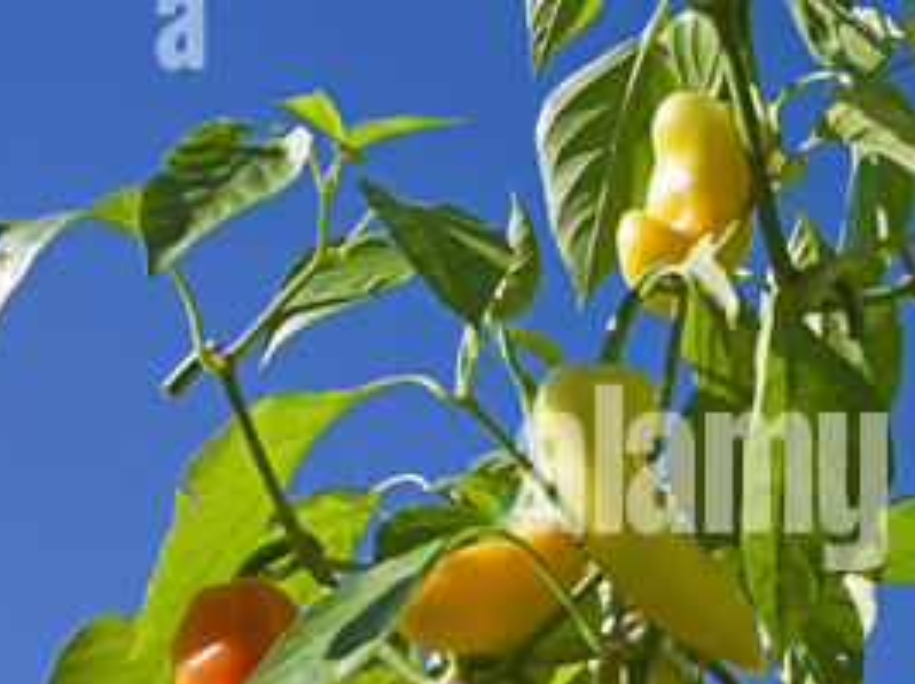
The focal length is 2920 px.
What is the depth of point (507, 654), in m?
0.780
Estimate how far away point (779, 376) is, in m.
0.735
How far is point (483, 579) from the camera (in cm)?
77.3
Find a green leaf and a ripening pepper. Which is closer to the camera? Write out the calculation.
Green leaf: pixel (135, 668), depth ≈ 86.1 cm
Ripening pepper: pixel (634, 513), depth ≈ 75.0 cm
Comparison: 75.0 < 86.1
Closer to the camera: ripening pepper
